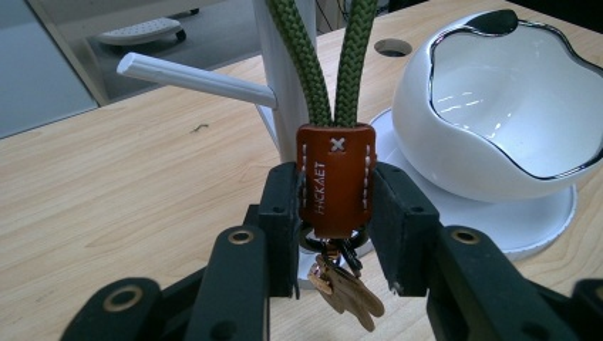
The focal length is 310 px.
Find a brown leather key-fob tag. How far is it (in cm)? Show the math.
Pixel: (336, 149)
Edge pixels: (337, 128), (337, 237)
Span in the image = 237 - 128 = 109 px
Physical span ~ 3.3 cm
Depth = focal length * physical span / span in the image = 310 * 3.3 / 109 = 9.4 cm
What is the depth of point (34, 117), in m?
1.169
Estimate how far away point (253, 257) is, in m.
0.064
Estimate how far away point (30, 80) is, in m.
1.092
